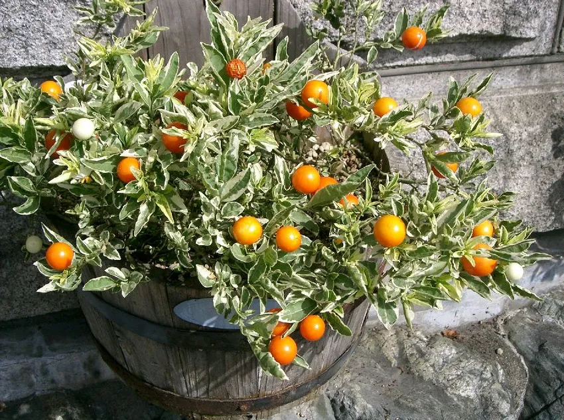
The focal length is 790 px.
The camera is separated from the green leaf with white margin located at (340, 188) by 58 centimeters.
